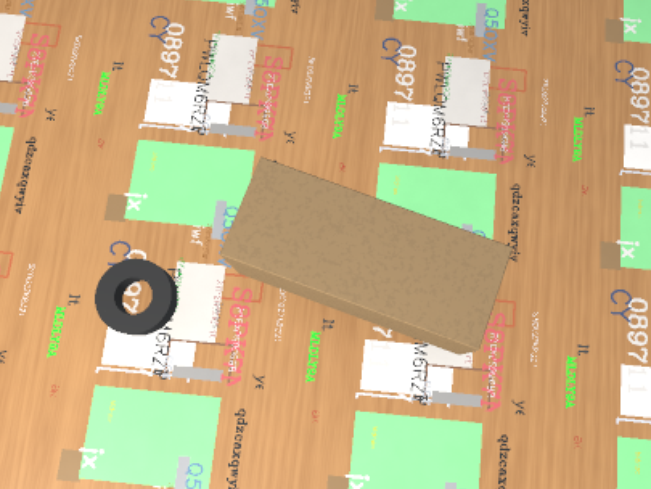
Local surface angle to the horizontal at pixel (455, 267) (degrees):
0
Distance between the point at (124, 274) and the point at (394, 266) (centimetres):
23
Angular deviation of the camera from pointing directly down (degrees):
13
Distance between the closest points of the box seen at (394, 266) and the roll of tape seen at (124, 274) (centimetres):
6
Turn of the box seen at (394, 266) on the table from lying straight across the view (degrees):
21
